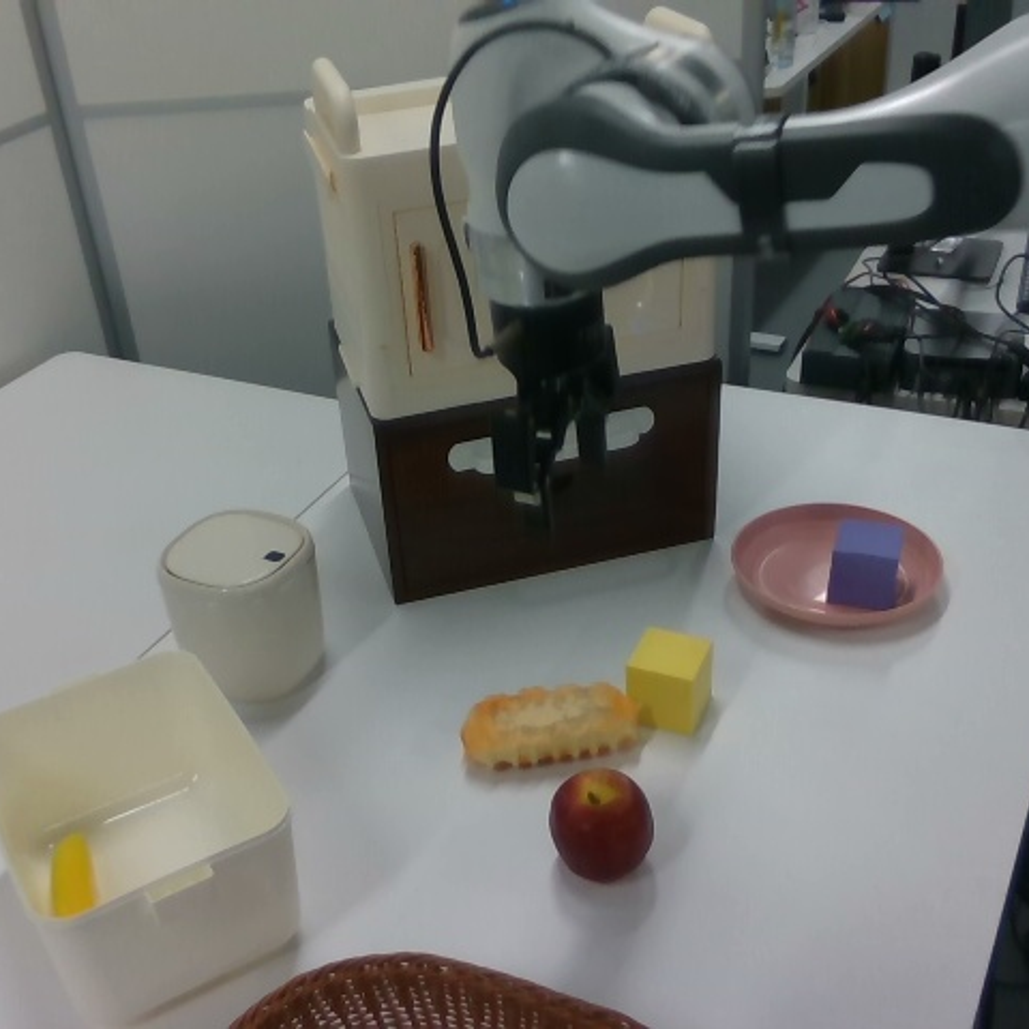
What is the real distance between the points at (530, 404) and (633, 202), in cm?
23.0
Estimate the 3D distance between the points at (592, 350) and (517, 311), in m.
0.06
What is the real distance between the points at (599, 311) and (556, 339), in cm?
3.8
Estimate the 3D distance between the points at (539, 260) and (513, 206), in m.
0.03
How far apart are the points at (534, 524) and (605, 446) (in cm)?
10.0
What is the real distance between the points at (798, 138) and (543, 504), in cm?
35.2
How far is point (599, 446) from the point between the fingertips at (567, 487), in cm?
4.5
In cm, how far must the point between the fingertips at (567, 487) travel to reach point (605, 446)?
4.7
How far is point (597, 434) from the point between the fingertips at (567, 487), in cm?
4.9
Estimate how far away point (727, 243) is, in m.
0.65
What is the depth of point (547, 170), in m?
0.66
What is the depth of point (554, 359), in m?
0.85
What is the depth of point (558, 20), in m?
0.73
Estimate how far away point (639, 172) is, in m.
0.65
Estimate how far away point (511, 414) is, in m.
0.85
